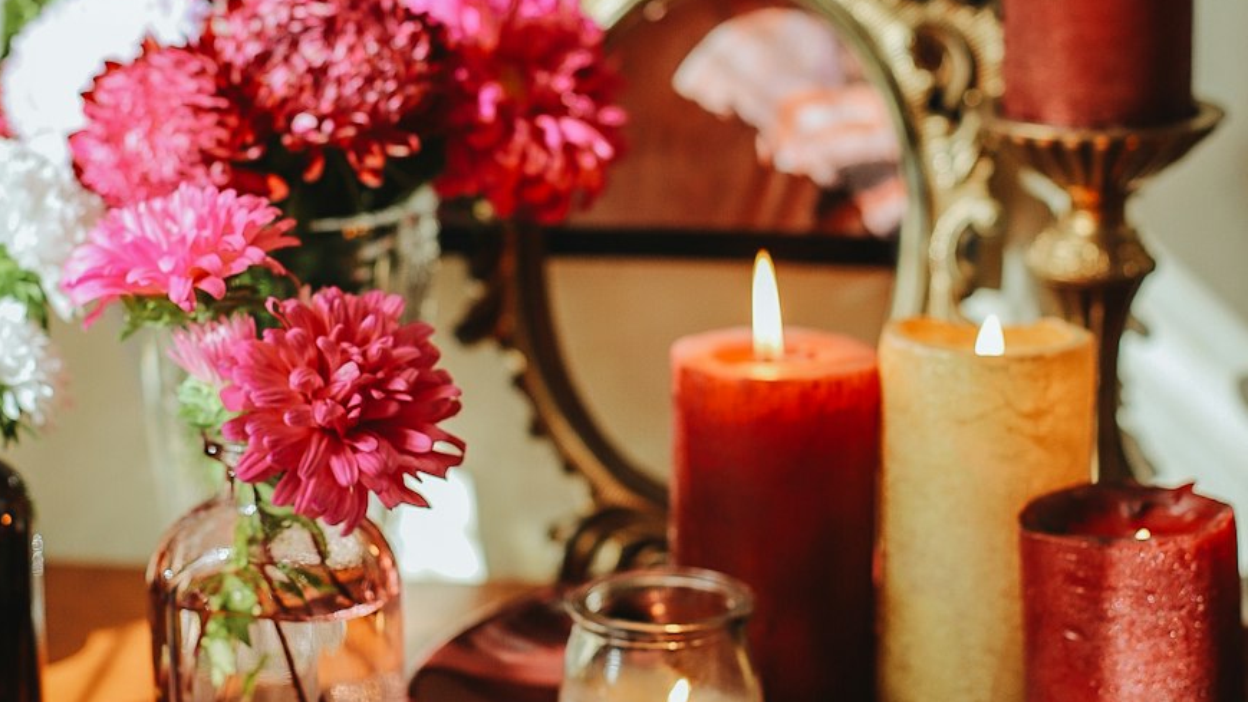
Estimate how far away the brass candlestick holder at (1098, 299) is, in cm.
89.9
